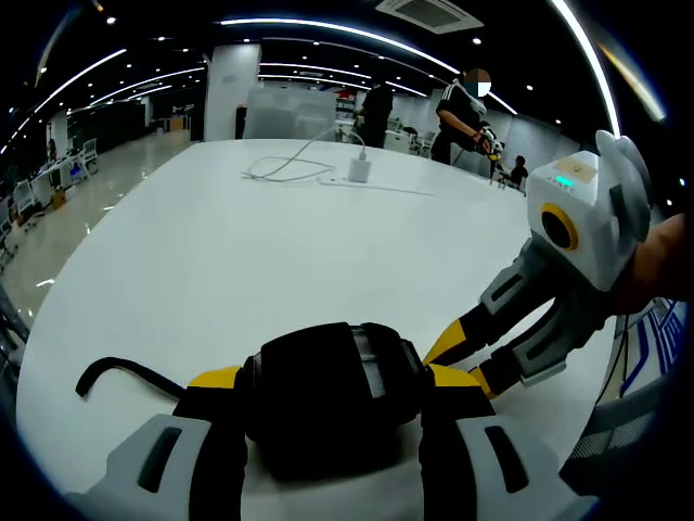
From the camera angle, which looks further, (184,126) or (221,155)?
(184,126)

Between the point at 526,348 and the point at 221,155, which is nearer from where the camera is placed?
the point at 526,348

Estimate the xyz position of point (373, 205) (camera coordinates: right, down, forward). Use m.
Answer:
(0.057, -0.108, 0.405)

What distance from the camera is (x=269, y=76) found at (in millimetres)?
3951

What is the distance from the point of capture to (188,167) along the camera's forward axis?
46.4cm

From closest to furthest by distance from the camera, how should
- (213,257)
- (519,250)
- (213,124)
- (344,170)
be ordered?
(213,257) < (519,250) < (344,170) < (213,124)

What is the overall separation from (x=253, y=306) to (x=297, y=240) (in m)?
0.11

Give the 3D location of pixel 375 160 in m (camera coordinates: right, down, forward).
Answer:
(0.121, -0.376, 0.757)

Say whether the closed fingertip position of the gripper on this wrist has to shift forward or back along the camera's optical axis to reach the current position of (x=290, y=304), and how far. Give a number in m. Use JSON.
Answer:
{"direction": "forward", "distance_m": 0.082}

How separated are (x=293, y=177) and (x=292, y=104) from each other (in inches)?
26.85

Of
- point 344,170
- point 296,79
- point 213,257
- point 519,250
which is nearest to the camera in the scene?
point 213,257

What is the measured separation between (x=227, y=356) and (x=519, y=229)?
0.76m

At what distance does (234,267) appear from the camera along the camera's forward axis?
0.22m

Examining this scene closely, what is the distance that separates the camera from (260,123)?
0.84 meters

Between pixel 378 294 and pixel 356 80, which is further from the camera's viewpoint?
pixel 356 80

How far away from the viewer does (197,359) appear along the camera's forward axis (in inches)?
5.33

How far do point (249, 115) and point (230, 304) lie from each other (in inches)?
38.77

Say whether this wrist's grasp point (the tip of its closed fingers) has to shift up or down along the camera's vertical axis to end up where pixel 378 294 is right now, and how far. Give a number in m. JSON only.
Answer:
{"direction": "up", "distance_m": 0.029}

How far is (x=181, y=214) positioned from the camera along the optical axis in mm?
284

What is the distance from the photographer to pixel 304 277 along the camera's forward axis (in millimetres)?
228

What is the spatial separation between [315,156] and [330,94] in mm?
546

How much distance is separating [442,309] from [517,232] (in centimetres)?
50.2

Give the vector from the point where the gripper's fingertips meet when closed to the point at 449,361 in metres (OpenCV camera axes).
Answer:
(0.077, 0.014, 0.032)

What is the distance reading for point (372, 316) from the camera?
0.667 ft

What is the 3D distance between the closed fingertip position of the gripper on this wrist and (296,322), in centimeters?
8.0

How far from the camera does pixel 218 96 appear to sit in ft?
9.13

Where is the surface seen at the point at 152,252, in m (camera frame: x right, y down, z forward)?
(-0.232, -0.015, 0.209)
